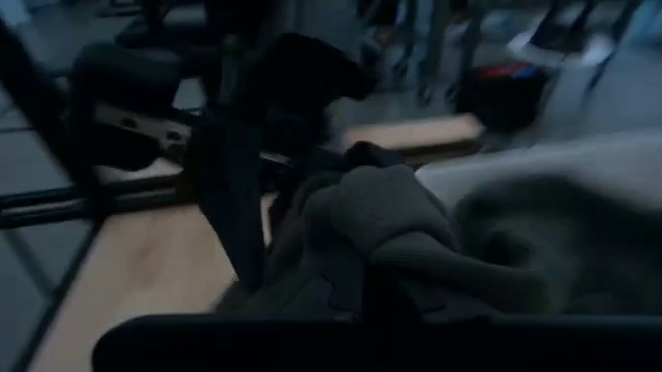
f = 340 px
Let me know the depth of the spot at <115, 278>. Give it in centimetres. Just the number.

48.8

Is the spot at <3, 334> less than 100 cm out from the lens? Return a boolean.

true

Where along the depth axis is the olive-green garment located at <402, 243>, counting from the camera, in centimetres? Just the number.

8.3

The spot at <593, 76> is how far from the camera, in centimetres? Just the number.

260.2

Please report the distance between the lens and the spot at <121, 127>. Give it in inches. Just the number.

6.3

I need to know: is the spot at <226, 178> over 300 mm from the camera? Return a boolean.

false

